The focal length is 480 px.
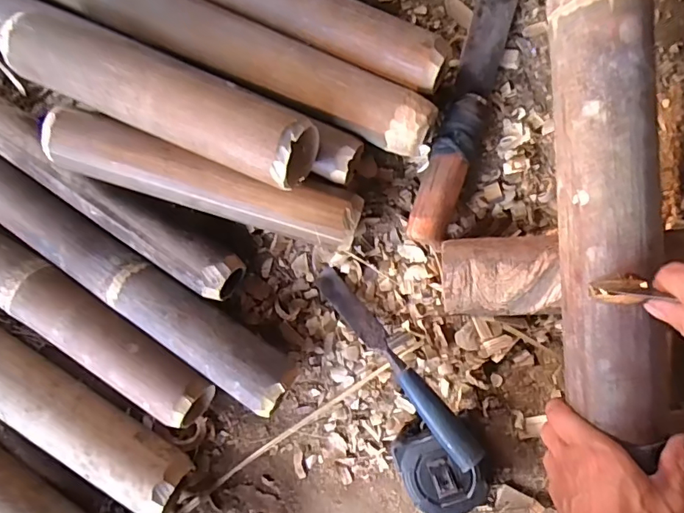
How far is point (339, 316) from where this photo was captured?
48.8 cm

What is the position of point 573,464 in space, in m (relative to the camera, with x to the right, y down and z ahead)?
(0.169, 0.152, 0.342)

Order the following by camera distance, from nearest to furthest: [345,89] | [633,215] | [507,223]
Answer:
[633,215], [345,89], [507,223]

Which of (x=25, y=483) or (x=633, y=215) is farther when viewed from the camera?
(x=25, y=483)

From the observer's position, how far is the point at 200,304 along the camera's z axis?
471mm

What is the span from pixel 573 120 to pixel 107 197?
40.9 cm

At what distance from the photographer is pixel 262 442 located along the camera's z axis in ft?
1.673

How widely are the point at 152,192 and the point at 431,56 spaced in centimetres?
27.4

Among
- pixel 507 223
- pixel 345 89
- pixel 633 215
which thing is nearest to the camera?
pixel 633 215

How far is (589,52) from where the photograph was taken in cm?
33.6

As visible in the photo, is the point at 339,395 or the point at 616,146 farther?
the point at 339,395

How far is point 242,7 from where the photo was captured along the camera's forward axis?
44.5 centimetres

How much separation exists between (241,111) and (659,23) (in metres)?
0.374

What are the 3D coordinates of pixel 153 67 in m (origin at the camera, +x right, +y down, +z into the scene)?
(-0.156, -0.156, 0.408)

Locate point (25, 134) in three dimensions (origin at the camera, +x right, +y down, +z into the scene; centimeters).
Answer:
(-31.0, -12.0, 48.4)

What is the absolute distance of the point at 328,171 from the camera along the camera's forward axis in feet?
1.434

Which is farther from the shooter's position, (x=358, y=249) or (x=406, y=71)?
(x=358, y=249)

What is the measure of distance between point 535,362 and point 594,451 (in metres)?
0.135

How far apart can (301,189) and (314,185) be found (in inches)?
0.56

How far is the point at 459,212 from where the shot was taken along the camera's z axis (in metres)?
0.470

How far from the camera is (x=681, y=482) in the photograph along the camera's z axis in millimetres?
316

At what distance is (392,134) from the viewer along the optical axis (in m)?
0.419

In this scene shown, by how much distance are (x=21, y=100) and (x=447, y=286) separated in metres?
0.499
